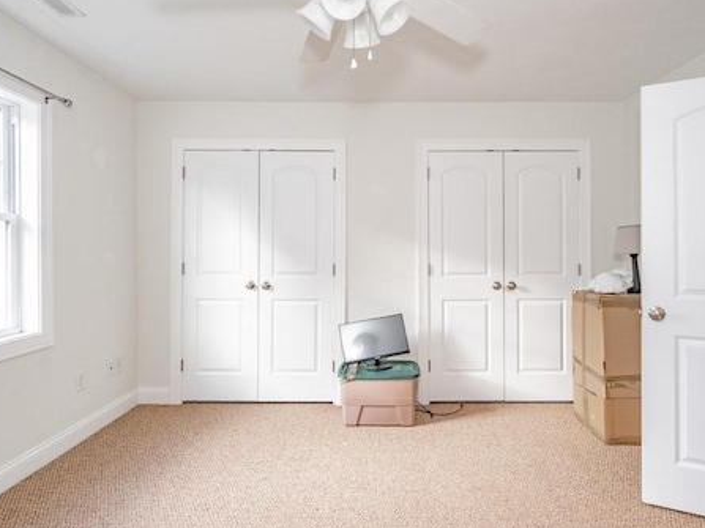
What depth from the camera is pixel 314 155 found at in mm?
3799

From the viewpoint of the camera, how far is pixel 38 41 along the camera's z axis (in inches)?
105

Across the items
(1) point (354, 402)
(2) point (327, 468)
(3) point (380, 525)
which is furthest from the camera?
(1) point (354, 402)

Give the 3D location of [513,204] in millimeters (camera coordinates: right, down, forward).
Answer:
(1253, -468, 3775)

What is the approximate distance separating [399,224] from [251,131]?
137cm

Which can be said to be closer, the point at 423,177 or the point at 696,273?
the point at 696,273

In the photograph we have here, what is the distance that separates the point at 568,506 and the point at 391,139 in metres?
2.69

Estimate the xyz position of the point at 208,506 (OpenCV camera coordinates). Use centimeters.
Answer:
(-66, 112, 227)

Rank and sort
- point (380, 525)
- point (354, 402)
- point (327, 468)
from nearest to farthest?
point (380, 525) → point (327, 468) → point (354, 402)

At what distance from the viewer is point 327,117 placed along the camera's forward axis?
12.4 feet

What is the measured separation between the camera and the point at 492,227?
378cm

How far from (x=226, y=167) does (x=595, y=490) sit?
3.18 meters

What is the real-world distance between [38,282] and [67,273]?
0.25m

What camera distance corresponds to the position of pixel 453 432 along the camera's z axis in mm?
3199

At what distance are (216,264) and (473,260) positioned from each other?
6.57 ft

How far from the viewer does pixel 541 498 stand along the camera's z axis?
234 cm

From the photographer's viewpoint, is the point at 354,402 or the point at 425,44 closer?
the point at 425,44

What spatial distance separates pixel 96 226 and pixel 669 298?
336cm

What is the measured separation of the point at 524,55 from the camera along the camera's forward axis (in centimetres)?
288

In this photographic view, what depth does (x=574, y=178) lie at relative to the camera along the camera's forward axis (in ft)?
12.4

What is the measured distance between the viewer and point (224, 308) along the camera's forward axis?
12.5 feet

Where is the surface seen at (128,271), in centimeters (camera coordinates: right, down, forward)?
(-169, 6, 369)

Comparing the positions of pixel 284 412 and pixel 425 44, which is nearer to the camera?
pixel 425 44
